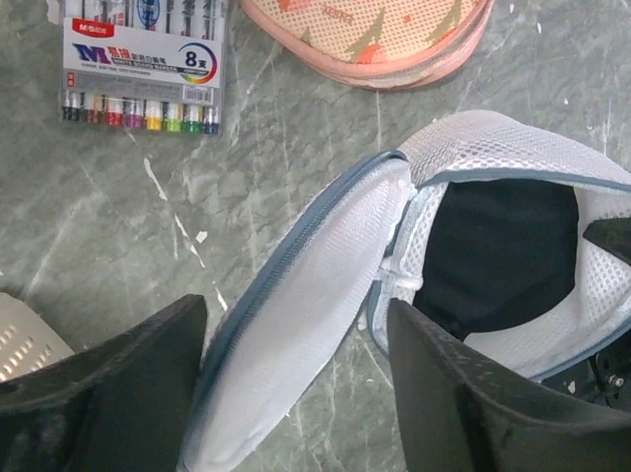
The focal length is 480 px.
> If the marker pack near [143, 35] is the target, which direction of camera turn would correct the aim, right or left?
left
> Which direction, left or right, in the camera's frame, would you tell someone to slide the marker pack near [143, 35] so it sits level with the gripper side to side?
right
